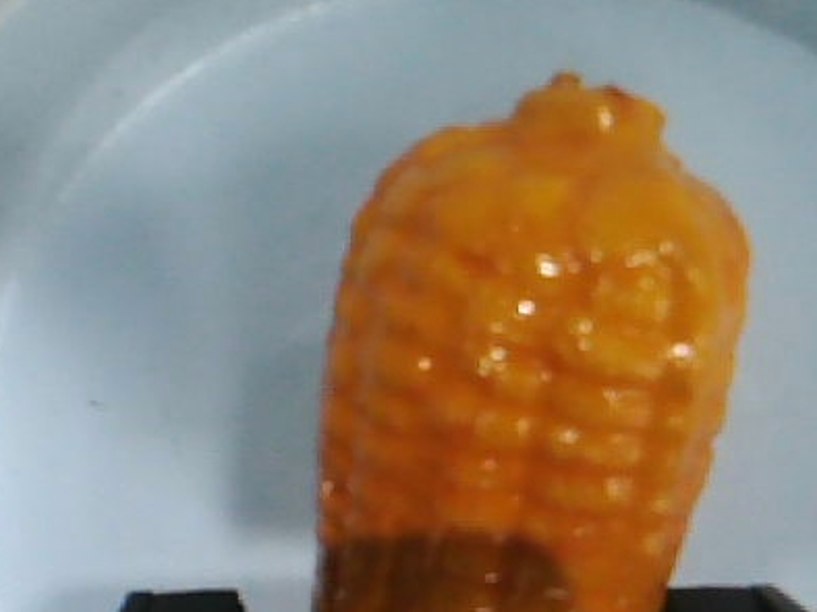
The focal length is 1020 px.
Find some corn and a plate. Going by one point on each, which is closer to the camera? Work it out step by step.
Corn: pixel (540, 312), depth ≈ 8.8 cm
Plate: pixel (65, 397), depth ≈ 14.3 cm
Compare the depths: 8.8 < 14.3
Answer: corn
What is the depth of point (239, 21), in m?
0.13
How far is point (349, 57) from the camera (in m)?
0.13
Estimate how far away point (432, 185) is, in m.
0.09
